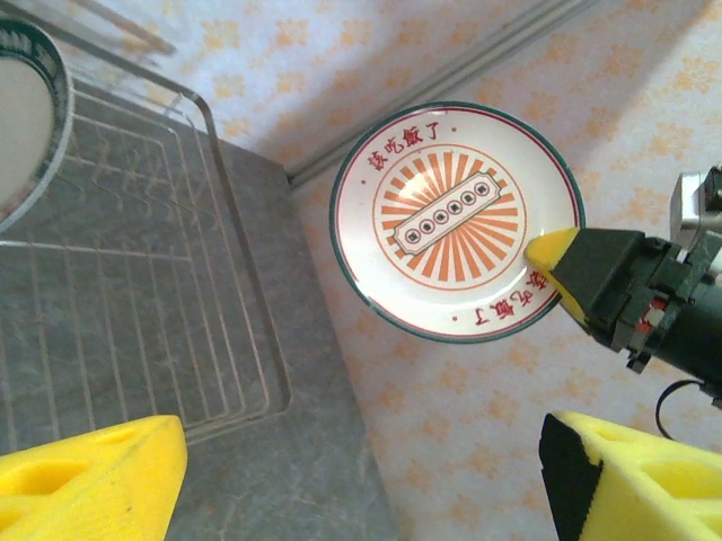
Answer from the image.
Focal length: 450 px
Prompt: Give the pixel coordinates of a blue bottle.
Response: This image doesn't seem to have a blue bottle in it.

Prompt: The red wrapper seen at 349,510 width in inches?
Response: This image doesn't seem to have a red wrapper in it.

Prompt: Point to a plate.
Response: 457,220

